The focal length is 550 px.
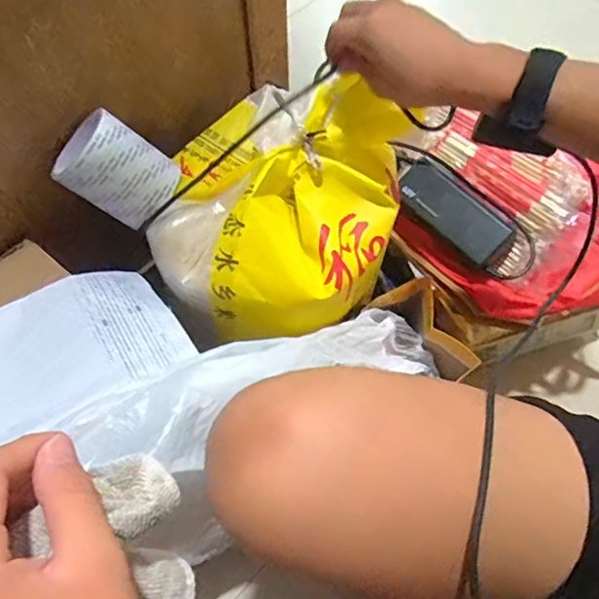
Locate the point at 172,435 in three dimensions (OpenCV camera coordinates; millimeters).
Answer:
(-102, 109, 443)

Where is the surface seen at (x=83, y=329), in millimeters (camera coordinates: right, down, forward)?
(-225, 31, 574)

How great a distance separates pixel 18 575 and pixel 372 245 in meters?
0.431

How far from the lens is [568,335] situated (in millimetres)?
895

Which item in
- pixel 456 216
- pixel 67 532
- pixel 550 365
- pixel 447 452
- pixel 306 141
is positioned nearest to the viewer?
pixel 67 532

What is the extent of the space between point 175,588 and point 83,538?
79 mm

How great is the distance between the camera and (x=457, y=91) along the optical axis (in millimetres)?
437

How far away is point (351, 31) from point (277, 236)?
191mm

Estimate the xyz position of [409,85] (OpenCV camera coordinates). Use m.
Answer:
(0.091, -0.177, 0.455)

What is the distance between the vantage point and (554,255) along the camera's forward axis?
0.698 m

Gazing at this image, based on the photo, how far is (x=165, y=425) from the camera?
17.27 inches

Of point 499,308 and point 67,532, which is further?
point 499,308

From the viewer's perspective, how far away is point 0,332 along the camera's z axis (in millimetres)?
576

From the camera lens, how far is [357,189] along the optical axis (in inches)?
21.76

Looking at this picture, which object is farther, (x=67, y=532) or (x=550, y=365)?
(x=550, y=365)

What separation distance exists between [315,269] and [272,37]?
1.157ft

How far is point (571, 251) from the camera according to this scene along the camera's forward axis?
684mm

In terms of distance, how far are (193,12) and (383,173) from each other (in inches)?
12.19

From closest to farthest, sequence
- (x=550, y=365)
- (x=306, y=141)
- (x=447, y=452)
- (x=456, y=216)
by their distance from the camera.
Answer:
(x=447, y=452) → (x=306, y=141) → (x=456, y=216) → (x=550, y=365)

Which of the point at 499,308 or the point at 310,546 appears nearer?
the point at 310,546

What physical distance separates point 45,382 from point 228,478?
32.3 centimetres

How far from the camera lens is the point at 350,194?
555 millimetres

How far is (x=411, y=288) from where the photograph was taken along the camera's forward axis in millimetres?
675
